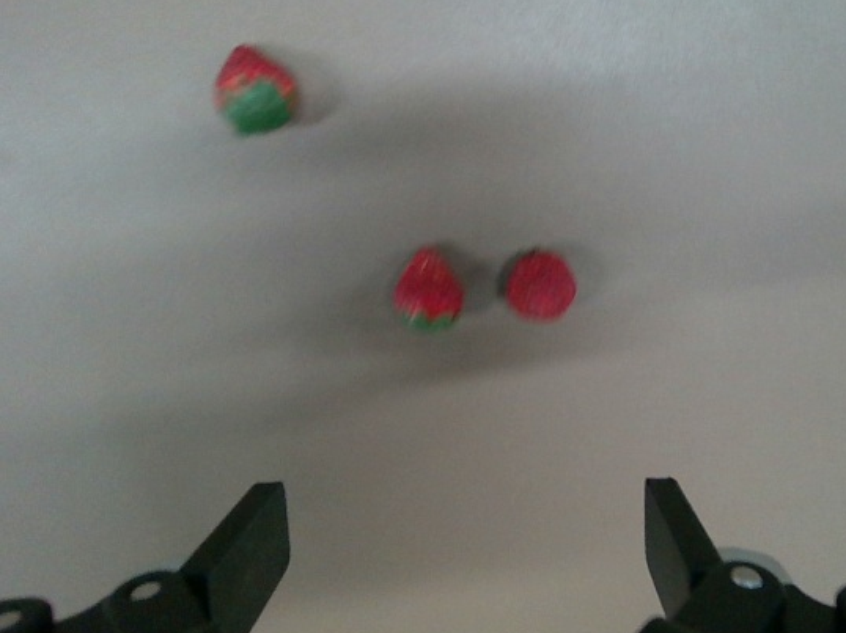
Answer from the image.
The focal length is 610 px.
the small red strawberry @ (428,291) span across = 3 cm
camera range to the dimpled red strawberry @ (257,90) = 25 cm
